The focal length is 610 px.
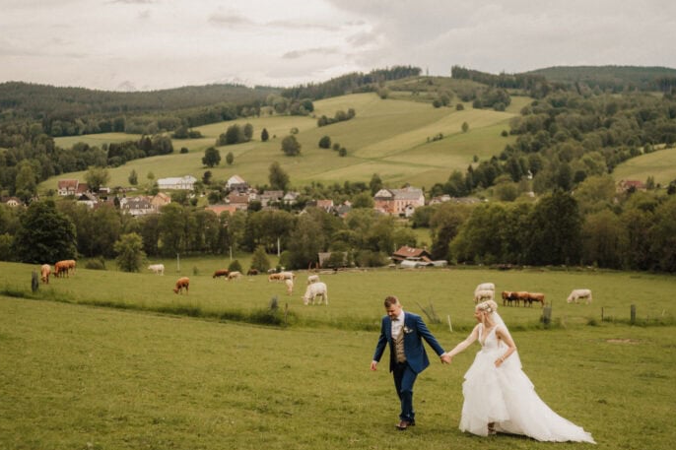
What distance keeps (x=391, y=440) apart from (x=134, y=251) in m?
72.3

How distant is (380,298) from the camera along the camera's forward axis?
43759 mm

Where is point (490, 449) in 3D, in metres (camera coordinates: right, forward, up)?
(2.93, 11.74, -4.35)

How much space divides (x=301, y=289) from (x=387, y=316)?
37149mm

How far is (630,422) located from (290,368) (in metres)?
9.18

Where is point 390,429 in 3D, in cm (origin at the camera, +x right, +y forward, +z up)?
(109, 1260, -428)

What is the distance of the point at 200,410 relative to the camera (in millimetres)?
12759

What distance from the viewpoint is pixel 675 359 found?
25149mm

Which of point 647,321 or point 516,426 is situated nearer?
point 516,426

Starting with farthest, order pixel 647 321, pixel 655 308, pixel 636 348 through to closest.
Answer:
pixel 655 308
pixel 647 321
pixel 636 348

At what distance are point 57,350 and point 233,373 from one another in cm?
530

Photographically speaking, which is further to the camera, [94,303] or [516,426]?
[94,303]

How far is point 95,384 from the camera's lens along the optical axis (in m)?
13.9

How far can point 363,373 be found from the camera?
18.7 meters

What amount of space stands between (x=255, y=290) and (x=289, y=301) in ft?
14.4

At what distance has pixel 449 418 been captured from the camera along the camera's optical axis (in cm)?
1387

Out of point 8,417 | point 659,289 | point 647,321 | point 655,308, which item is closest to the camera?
point 8,417

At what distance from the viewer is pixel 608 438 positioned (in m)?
13.2

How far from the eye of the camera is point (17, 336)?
60.8 feet

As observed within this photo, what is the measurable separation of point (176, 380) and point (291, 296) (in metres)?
28.2

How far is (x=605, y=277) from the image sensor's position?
68861mm

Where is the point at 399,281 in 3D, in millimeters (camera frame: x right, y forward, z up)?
(5990, 59600, -5565)

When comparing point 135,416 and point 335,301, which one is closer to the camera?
point 135,416
